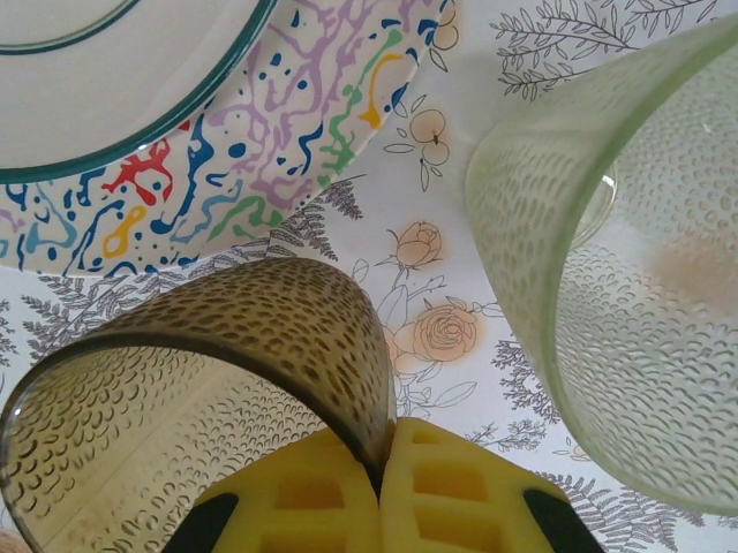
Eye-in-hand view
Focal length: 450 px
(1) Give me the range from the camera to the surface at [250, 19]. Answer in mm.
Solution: Around 116 millimeters
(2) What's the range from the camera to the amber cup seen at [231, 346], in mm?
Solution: Around 67 millimeters
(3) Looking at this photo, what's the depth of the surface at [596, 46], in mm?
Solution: Around 154 millimeters
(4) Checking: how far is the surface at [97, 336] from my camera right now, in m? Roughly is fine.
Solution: Around 0.07 meters
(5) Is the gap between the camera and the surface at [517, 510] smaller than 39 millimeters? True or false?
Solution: False
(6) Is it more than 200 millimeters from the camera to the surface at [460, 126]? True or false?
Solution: False
